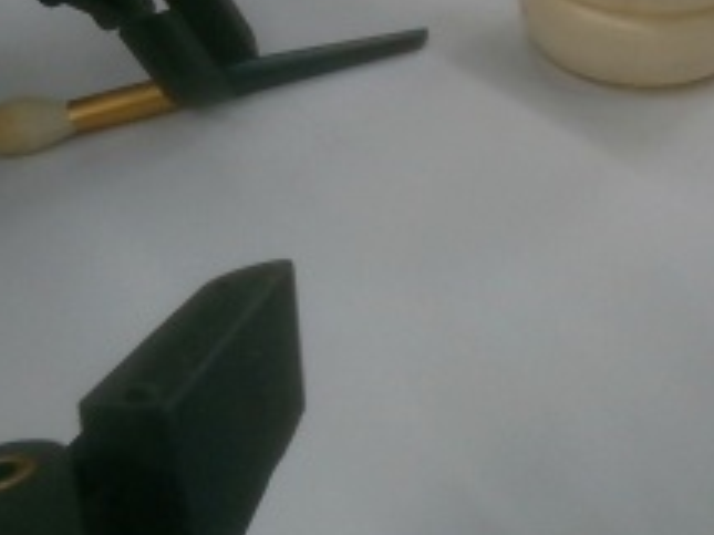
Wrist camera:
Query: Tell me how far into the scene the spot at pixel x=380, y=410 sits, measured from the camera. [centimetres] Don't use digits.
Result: twenty centimetres
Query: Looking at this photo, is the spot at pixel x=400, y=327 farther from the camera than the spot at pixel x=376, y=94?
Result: no
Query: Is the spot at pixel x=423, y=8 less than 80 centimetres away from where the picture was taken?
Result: yes
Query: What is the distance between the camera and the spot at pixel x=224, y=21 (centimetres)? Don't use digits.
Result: thirty centimetres
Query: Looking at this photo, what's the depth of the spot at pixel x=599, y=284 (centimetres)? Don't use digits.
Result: twenty-one centimetres
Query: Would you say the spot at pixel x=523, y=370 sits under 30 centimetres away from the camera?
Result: yes
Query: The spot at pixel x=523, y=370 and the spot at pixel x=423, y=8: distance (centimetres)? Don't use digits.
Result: twenty-one centimetres
